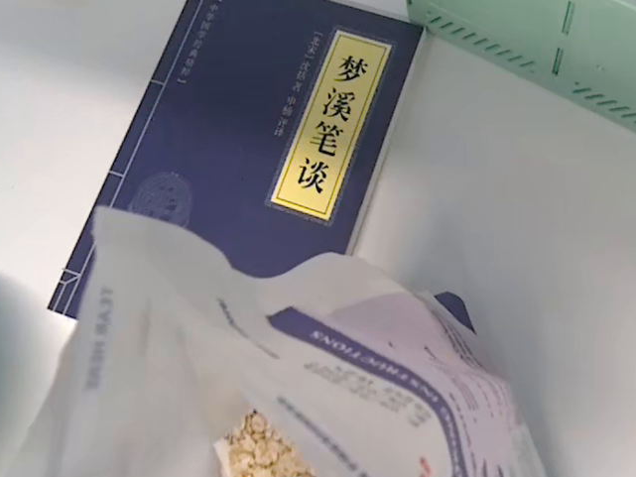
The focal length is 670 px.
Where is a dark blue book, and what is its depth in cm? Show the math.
Pixel: (263, 119)
Edge pixels: (147, 87), (377, 165)
Apparent size = √((377 − 147)² + (165 − 87)²) = 243 px
Real size ≈ 13.2 cm
Distance from the camera = focal length × real size ÷ apparent size = 670 × 13.2 ÷ 243 = 36.4 cm
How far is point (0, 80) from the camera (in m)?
0.371
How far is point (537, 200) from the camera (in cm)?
32.7
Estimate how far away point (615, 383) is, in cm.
29.9
